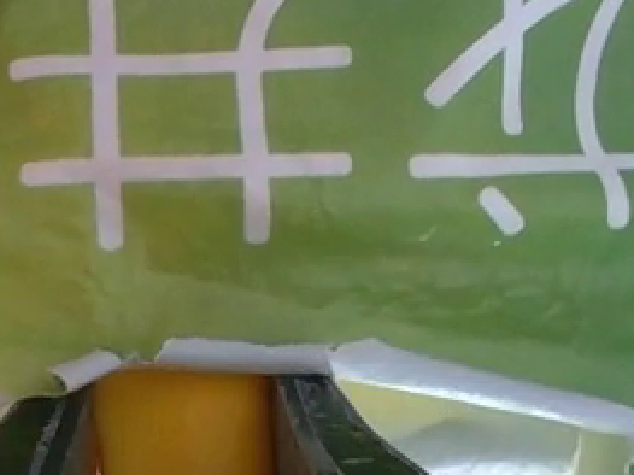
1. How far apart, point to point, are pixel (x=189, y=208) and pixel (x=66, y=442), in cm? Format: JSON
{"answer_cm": 3.9}
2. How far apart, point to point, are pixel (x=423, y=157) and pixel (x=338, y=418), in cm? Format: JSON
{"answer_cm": 4.2}
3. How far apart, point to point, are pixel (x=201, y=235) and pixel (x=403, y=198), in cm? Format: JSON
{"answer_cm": 2.6}
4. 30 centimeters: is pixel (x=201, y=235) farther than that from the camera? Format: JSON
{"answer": false}
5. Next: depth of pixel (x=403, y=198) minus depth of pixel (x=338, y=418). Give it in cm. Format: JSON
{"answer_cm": 2.7}
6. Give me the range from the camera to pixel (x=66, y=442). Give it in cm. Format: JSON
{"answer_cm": 9.9}
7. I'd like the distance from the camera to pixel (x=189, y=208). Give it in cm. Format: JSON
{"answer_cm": 12.9}
